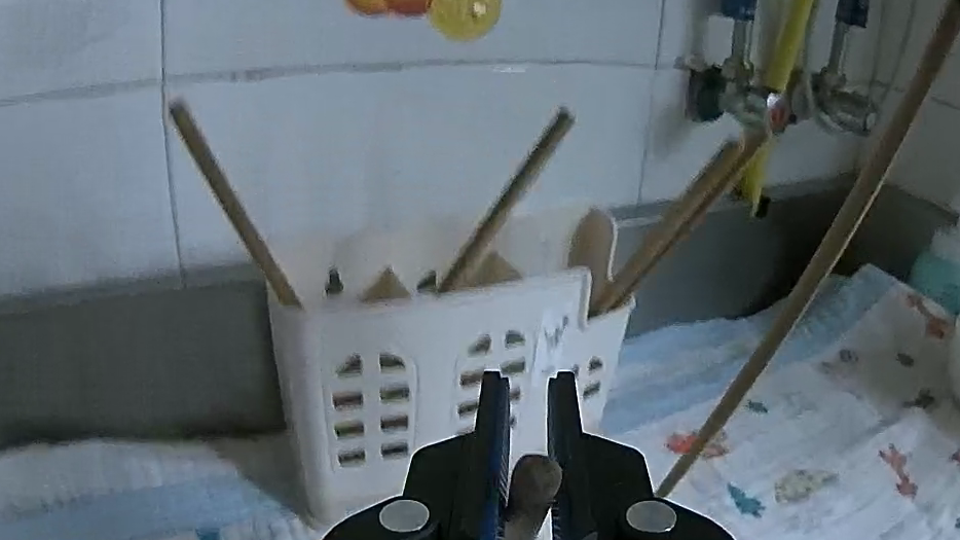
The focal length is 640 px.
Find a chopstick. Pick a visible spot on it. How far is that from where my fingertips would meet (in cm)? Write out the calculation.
Where the fingertips would meet: pixel (529, 397), depth ≈ 13.1 cm
Chopstick: pixel (562, 120), depth ≈ 25.7 cm
Forward = object depth − fingertip depth = 25.7 − 13.1 = 12.6 cm
Right of the fingertips ≈ 1.3 cm
Down from the fingertips ≈ -8.0 cm
Distance = √(forward² + right² + down²) = √(12.6² + 1.3² + (-8.0)²) = 15.0 cm
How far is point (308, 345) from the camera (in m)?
0.250
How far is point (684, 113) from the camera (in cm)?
47.8
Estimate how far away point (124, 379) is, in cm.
30.1
